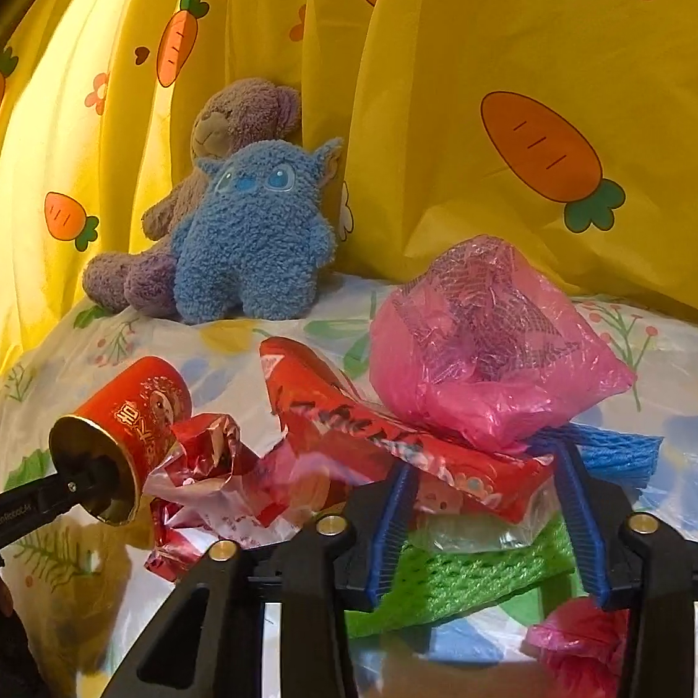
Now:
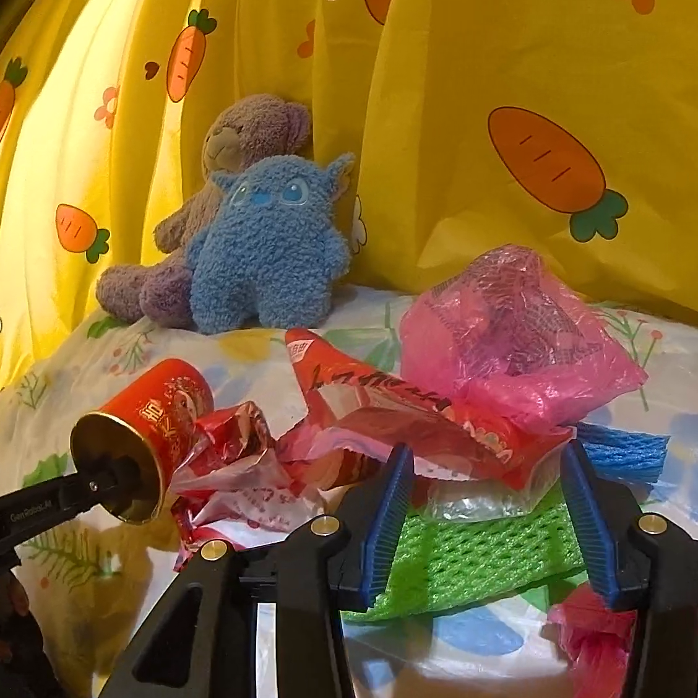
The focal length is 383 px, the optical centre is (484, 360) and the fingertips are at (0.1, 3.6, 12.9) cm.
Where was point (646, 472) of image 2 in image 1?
[635, 473]
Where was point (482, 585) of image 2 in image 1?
[465, 596]
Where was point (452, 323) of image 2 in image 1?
[414, 324]
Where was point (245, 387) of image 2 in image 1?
[225, 381]
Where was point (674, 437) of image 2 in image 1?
[667, 439]
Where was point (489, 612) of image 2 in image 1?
[468, 625]
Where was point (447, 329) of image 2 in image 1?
[408, 331]
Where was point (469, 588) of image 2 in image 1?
[451, 599]
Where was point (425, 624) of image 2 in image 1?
[404, 638]
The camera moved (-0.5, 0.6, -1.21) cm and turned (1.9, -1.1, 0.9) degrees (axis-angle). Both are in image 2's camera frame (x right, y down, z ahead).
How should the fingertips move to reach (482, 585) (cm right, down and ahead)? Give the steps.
Same point in image 1: (465, 596)
Lens distortion: too large to triangulate
Depth: about 14.3 cm
Right of the camera: about -0.1 cm
Down from the camera: about 9.6 cm
Offset = (right, down, depth) - fingertips = (-0.1, 9.6, 14.3) - (0.1, 3.6, 12.9) = (-0.2, 6.0, 1.4) cm
Is that point where the fingertips would close? no
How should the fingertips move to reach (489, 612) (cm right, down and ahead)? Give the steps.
Same point in image 1: (468, 625)
Lens distortion: too large to triangulate
Depth: about 14.9 cm
Right of the camera: about 0.2 cm
Down from the camera: about 11.6 cm
Offset = (right, down, depth) - fingertips = (0.2, 11.6, 14.9) - (0.1, 3.6, 12.9) = (0.1, 8.0, 2.0) cm
Is that point where the fingertips would close? no
